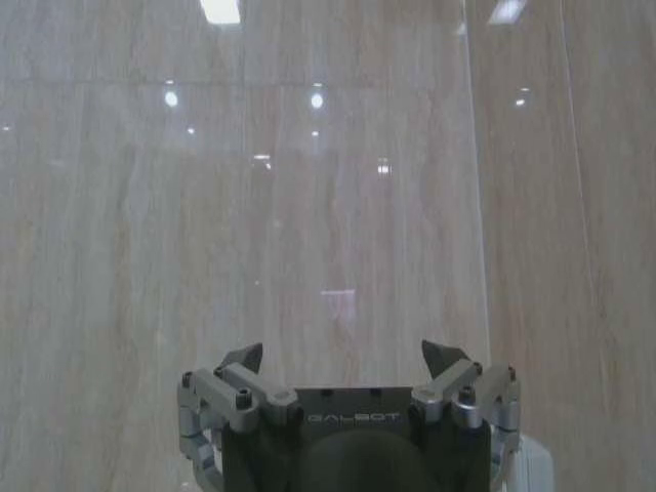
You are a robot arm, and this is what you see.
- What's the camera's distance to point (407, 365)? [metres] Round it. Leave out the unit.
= 0.62
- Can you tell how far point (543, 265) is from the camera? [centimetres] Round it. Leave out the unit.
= 50
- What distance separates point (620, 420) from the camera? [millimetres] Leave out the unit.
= 383
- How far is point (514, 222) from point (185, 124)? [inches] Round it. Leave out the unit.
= 25
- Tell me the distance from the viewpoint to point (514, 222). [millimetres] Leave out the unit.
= 577
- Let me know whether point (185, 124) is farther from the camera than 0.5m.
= Yes
